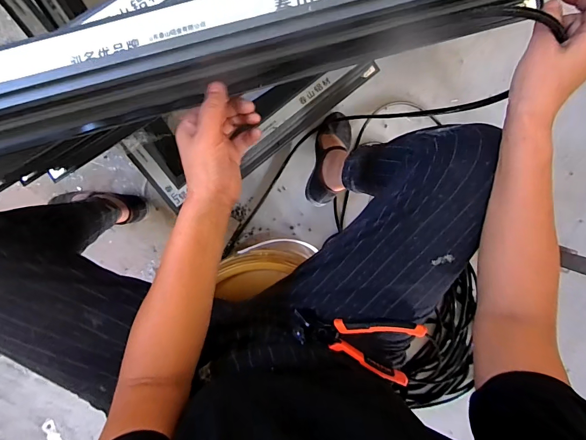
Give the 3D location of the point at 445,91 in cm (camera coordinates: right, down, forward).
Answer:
(40.6, -34.0, 91.8)

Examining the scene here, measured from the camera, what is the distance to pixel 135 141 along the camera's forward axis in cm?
67.8

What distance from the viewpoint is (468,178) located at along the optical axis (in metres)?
0.400

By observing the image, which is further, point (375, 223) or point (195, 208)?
point (375, 223)

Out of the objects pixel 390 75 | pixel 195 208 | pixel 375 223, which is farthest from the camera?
pixel 390 75

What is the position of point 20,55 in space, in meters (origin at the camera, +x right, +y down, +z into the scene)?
(-0.227, -0.137, 0.288)

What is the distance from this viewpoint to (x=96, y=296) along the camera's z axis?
1.533 feet

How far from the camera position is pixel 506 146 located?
37.3 cm

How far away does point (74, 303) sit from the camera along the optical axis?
1.478 ft

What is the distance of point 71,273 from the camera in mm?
472

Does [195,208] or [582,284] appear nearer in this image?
[195,208]

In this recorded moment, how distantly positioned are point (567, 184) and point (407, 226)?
2.795ft

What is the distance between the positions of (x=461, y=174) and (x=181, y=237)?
12.69 inches

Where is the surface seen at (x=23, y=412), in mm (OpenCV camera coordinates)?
(-757, 541, 970)

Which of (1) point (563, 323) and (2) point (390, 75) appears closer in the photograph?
(2) point (390, 75)

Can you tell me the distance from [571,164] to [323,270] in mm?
921

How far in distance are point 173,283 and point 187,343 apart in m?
0.075

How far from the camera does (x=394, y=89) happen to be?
3.033 feet

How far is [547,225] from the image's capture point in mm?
371

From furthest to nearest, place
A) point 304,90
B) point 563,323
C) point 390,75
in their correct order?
point 563,323, point 390,75, point 304,90

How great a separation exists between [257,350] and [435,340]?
724mm

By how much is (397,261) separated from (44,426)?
3.708 ft

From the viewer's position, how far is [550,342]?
35.9 centimetres
